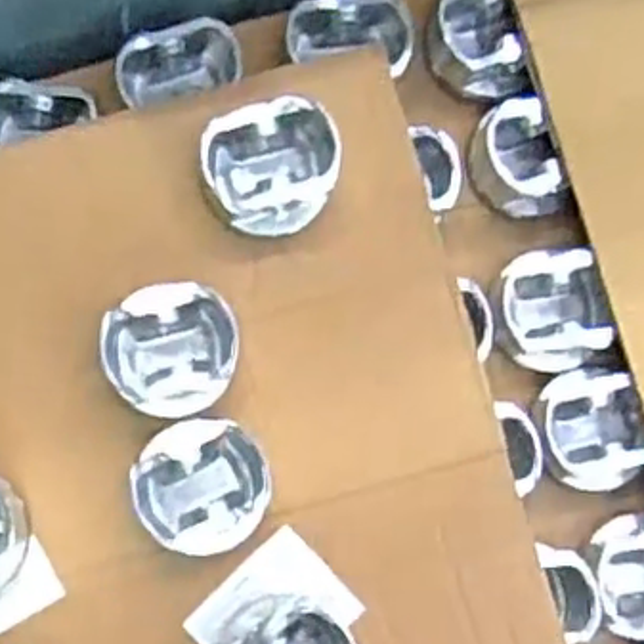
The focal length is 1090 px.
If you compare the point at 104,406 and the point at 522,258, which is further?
the point at 522,258

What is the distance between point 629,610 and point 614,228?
289mm

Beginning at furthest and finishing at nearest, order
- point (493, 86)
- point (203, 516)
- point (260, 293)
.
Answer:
point (493, 86)
point (260, 293)
point (203, 516)

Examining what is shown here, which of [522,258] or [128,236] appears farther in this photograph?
[522,258]

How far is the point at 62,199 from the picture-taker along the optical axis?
0.796m

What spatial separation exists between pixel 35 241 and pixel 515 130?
372 mm

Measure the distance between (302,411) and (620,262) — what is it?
26.3 cm

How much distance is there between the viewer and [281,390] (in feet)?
2.676

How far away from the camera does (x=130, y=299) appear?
0.773 meters

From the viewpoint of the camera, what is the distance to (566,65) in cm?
87.7

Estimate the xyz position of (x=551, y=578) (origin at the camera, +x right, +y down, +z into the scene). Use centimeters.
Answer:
(17.0, 19.1, 81.6)

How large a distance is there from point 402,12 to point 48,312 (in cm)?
36.0

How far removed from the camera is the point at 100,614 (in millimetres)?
762

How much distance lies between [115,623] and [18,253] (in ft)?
0.927

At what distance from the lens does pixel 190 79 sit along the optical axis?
0.890 metres

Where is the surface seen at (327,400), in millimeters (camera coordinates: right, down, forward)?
(4, 59, 816)

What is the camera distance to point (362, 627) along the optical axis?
0.798 m

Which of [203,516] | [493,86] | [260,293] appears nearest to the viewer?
[203,516]

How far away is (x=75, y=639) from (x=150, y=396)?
18.6cm

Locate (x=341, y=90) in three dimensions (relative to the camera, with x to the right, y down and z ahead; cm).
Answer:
(1.2, -16.8, 83.2)

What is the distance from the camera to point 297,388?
816 millimetres

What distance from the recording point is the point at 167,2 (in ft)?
2.861
